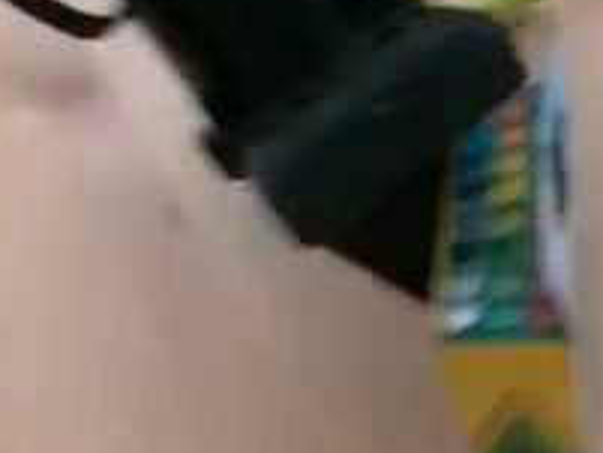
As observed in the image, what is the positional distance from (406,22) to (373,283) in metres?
0.141

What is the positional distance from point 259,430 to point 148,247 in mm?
88

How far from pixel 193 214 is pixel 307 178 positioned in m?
0.174

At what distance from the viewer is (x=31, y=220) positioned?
1.212 feet

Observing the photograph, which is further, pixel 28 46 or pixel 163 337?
pixel 28 46

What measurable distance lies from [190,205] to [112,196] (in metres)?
0.032

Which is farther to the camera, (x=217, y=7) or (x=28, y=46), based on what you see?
(x=28, y=46)

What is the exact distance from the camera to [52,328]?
1.100 ft

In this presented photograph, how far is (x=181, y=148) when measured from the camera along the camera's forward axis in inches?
14.94

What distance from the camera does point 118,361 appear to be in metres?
0.321

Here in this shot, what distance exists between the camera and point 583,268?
12.26 inches

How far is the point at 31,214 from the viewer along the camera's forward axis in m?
0.372

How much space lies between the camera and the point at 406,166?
7.48 inches

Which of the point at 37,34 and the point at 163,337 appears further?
the point at 37,34

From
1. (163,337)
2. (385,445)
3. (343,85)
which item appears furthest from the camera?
(163,337)

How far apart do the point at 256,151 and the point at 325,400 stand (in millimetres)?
125

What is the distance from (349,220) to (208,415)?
13.2 cm

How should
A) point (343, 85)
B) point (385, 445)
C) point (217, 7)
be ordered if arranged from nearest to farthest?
point (343, 85)
point (217, 7)
point (385, 445)

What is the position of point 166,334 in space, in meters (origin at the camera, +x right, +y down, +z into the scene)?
(-0.045, 0.036, 0.325)

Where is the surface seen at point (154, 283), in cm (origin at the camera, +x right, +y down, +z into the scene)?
(-5.1, 2.0, 34.0)

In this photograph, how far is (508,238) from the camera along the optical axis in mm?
208

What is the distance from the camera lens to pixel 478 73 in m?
0.188

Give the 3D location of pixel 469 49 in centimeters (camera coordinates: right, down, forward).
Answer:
(3.1, -3.3, 18.7)
